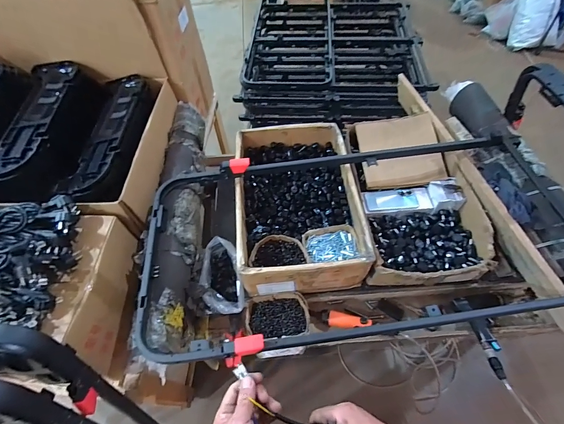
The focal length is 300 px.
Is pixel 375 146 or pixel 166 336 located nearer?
pixel 166 336

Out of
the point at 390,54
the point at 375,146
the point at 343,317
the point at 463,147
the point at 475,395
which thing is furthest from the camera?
the point at 390,54

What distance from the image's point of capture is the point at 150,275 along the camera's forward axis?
27.37 inches

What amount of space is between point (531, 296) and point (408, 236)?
1.254 ft

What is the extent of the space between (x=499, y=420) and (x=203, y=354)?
155.8cm

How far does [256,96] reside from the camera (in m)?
1.678

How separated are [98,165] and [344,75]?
2137 mm

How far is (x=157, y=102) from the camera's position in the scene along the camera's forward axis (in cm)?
95.9

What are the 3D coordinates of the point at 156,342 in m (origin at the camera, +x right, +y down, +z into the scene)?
(-0.274, 0.284, 0.650)

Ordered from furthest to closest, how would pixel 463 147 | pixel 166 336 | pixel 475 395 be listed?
pixel 475 395 > pixel 463 147 > pixel 166 336

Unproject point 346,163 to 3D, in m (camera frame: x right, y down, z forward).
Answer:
(0.208, -0.158, 0.963)

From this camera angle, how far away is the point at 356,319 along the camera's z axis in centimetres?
82.3

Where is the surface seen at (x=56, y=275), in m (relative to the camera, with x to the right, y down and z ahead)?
(-0.515, 0.144, 0.683)

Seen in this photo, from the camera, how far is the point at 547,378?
1.267 metres

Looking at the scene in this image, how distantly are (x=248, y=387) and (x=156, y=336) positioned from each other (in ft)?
0.949

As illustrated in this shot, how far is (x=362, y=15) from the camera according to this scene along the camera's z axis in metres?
2.294

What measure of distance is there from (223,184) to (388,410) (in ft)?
3.765

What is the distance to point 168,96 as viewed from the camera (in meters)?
1.032

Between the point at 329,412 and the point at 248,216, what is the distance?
0.575m

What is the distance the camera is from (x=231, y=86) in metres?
2.566

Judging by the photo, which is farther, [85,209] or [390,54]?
[390,54]

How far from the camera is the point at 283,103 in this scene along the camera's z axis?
1724 millimetres

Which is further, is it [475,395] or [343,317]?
[475,395]
